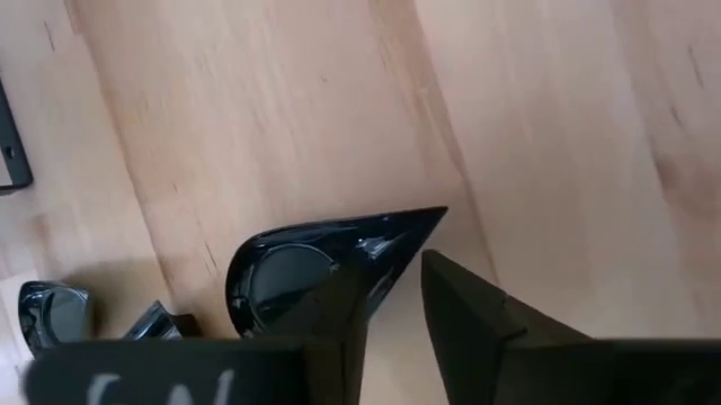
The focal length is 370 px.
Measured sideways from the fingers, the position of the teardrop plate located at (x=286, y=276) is 3 centimetres to the left.
